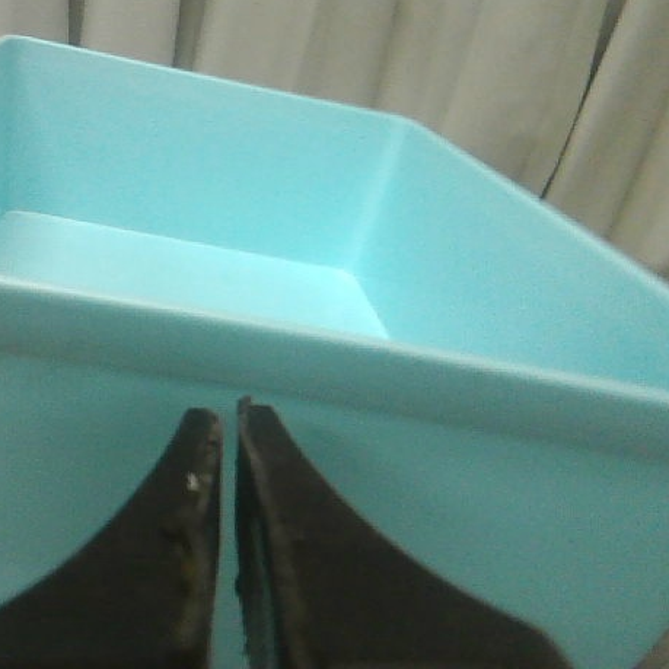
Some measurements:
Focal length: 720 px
How far into the scene is the box at pixel (54, 423), counting from the camera? Measure in inches. -> 5in
Which way should I jog the tool to line it up with the box at pixel (54, 423), left or right? -> left
